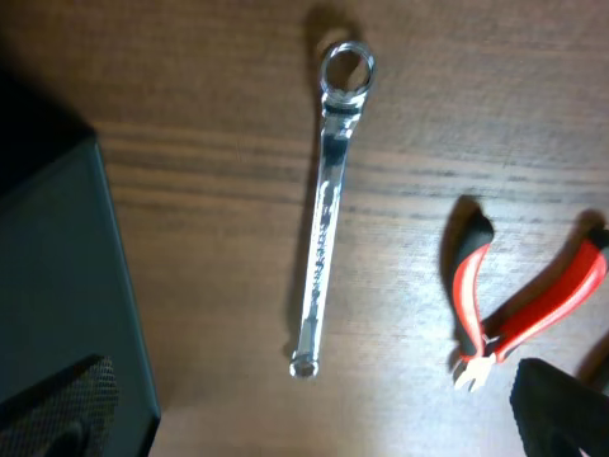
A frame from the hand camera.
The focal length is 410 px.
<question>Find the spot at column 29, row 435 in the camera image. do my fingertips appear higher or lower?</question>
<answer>Higher</answer>
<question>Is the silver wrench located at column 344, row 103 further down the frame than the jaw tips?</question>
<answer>No</answer>
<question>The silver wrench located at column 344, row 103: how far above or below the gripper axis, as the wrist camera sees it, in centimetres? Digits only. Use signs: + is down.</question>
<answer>-5.1</answer>
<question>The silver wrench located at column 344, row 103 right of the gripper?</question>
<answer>Yes</answer>
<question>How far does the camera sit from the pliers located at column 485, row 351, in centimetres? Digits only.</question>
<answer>20.4</answer>
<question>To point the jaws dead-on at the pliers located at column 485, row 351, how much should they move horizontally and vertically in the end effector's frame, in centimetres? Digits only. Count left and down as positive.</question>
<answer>[-8.5, 7.0]</answer>
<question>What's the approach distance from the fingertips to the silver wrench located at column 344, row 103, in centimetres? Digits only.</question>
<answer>7.1</answer>
